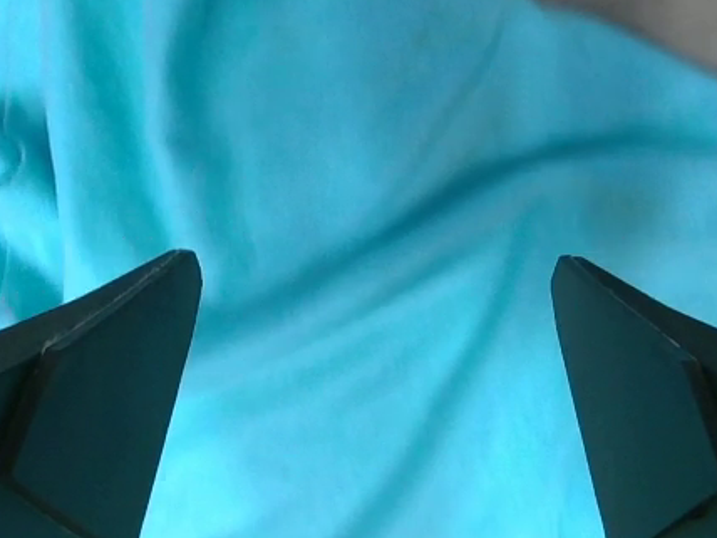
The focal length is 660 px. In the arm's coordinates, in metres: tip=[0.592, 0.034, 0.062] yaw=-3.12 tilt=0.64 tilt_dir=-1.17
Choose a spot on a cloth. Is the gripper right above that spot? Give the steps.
Cloth: at (377, 139)
Going straight down, the gripper lands at: (405, 217)
Offset right in the image ≈ -0.009 m
Offset up in the image ≈ 0.021 m
Image right, in the arm's axes = (cos(yaw), sin(yaw)) = (cos(-3.12), sin(-3.12)) = (-1.000, -0.022)
Image up, in the arm's axes = (-sin(yaw), cos(yaw)) = (0.022, -1.000)
Move = offset right · image right + offset up · image up = -0.009 · (-1.000, -0.022) + 0.021 · (0.022, -1.000) = (0.009, -0.021) m
Goal = tip + move = (0.592, 0.034) + (0.009, -0.021) = (0.601, 0.013) m
Distance to move = √(0.009² + (-0.021)²) = 0.023 m
Lined up (within 0.02 m)? 0.023 ≥ 0.02, so no
